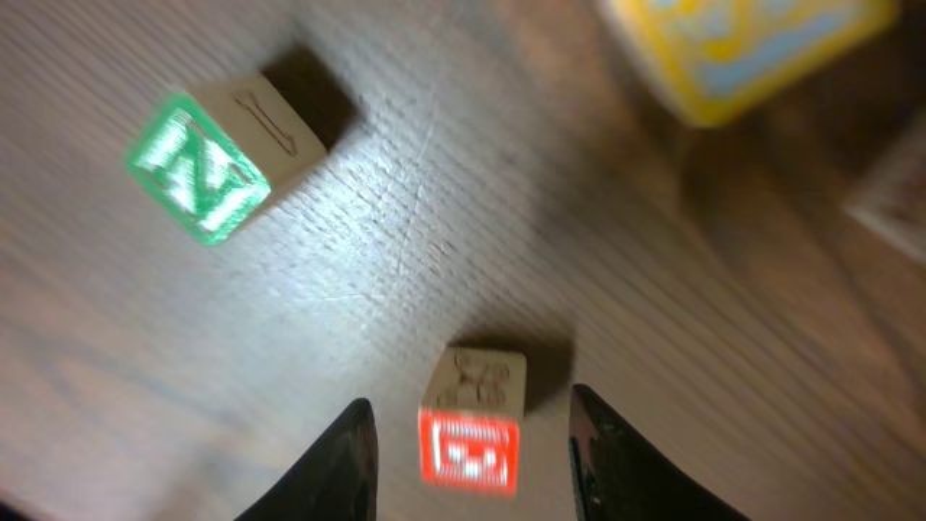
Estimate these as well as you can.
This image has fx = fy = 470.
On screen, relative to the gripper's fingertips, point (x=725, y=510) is lower.
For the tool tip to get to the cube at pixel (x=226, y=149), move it 53mm to the left, 49mm up and 36mm forward.
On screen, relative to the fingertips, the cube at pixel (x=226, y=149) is higher.
